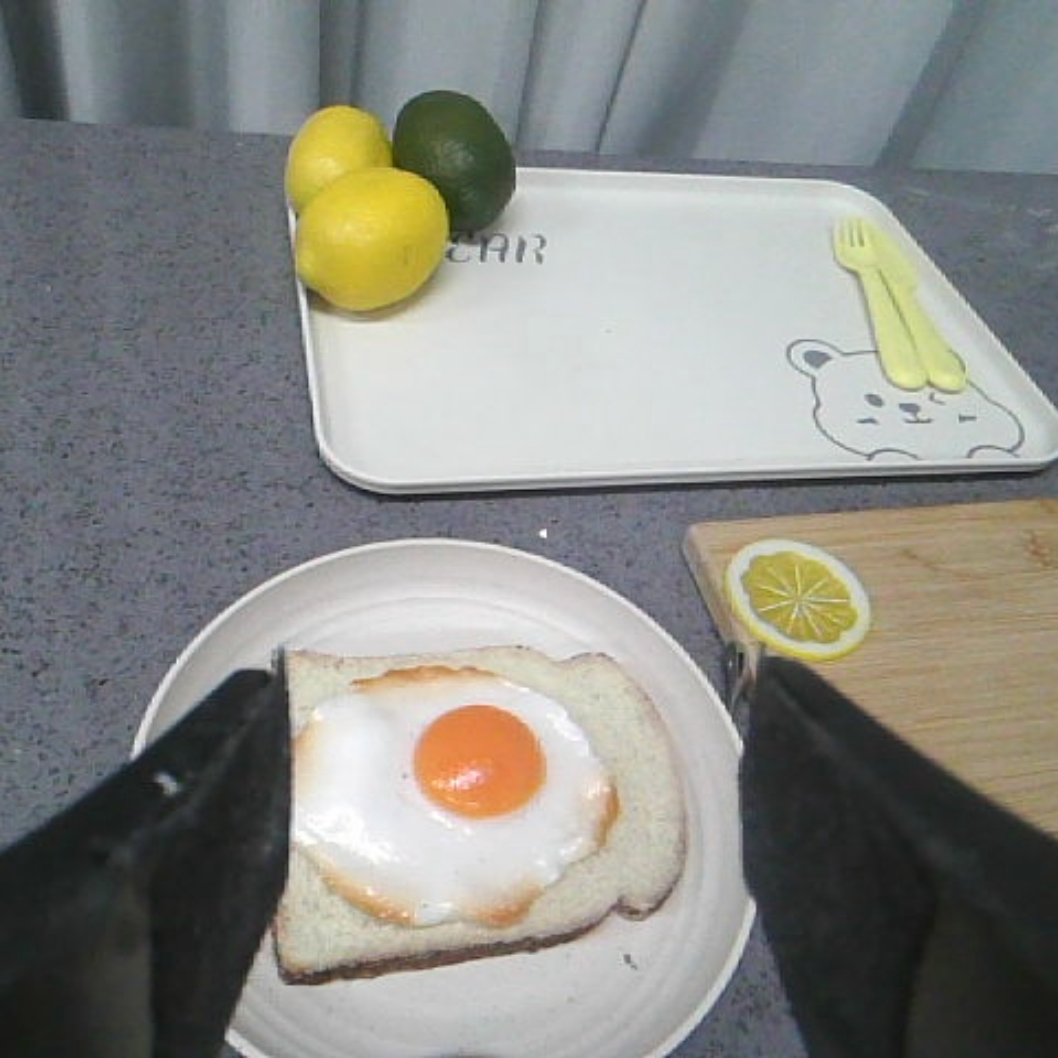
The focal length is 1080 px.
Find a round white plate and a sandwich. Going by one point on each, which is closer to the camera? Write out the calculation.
Round white plate: at (466, 576), depth ≈ 41.0 cm
Sandwich: at (466, 794), depth ≈ 33.7 cm
Comparison: 33.7 < 41.0
Closer to the camera: sandwich
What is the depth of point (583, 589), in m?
0.403
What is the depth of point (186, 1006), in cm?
8.6
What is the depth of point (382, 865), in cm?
31.9
